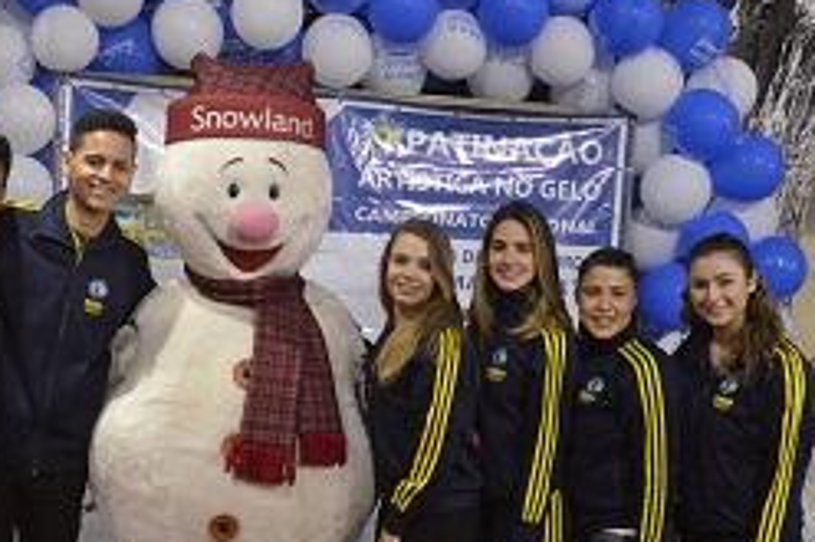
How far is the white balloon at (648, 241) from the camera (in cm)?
458.2
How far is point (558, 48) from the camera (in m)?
4.398
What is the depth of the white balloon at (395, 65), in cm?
447.7
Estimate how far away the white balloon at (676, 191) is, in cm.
444.9
